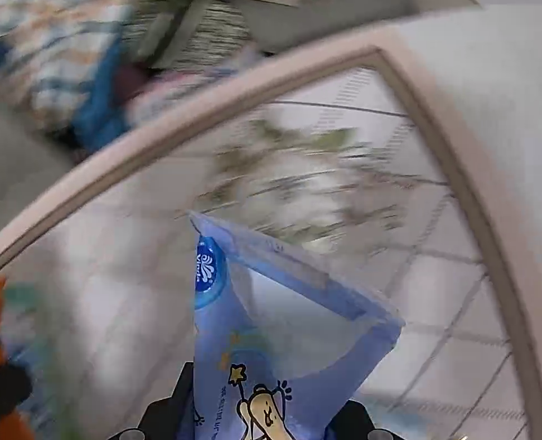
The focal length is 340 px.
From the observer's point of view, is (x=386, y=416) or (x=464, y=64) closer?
(x=386, y=416)

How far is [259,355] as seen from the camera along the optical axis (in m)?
0.088

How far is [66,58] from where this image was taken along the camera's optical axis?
58.1 cm

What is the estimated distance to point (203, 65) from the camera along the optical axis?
0.747 metres

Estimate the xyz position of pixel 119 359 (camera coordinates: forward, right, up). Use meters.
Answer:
(0.245, -0.124, -0.110)

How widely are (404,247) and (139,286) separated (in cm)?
20.0

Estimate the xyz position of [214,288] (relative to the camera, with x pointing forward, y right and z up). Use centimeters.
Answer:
(9.0, -1.5, -1.8)

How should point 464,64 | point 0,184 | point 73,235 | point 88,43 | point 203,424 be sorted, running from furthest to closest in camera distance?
point 0,184, point 88,43, point 73,235, point 464,64, point 203,424

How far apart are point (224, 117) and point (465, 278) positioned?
0.220 m

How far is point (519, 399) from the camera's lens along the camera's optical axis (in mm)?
176

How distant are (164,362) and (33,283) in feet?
0.562

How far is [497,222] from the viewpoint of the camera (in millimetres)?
212

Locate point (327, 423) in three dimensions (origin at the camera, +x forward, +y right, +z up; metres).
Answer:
(0.081, 0.016, -0.054)

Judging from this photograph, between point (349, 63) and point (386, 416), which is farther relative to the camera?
point (349, 63)

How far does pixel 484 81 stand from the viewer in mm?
240

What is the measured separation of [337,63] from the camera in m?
0.268

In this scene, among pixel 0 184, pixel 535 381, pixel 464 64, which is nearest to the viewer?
pixel 535 381

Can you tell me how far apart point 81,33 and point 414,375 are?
806 millimetres

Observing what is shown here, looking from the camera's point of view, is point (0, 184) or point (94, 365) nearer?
point (94, 365)

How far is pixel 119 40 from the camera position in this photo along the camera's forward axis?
0.602 meters

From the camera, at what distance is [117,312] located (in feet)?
0.835

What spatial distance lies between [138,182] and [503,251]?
29.2 cm

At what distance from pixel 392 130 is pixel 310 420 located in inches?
8.67
